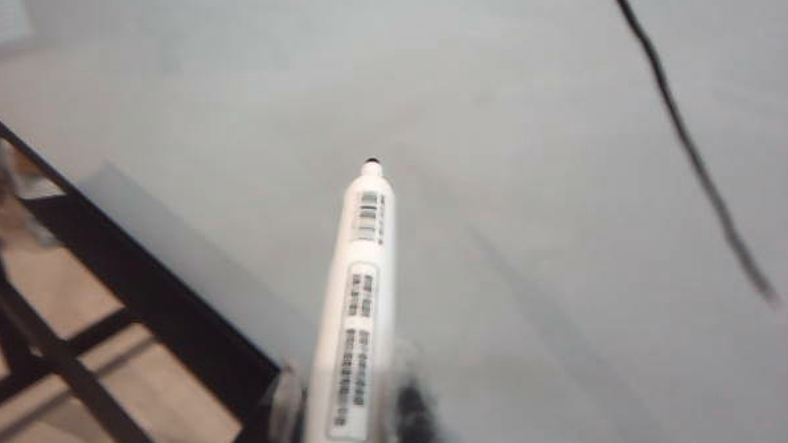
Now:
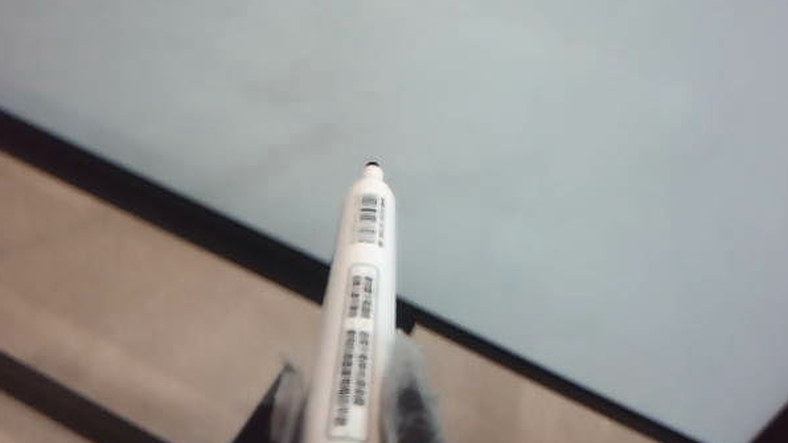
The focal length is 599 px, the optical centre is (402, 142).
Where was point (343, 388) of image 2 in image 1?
on the gripper
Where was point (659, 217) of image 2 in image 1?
out of view
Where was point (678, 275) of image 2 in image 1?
out of view
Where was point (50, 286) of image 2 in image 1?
out of view
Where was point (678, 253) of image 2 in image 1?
out of view
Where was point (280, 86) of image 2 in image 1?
out of view
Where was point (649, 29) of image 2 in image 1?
out of view
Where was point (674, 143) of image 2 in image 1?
out of view
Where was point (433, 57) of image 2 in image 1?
out of view
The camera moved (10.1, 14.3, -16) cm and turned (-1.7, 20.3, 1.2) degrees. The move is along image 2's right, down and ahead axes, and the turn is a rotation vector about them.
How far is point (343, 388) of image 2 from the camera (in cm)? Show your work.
Match in image 1: it moves with the camera, so can't triangulate
Estimated depth: about 8.8 cm
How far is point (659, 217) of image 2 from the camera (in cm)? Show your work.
Match in image 1: out of view, so can't triangulate
Estimated depth: about 32.7 cm
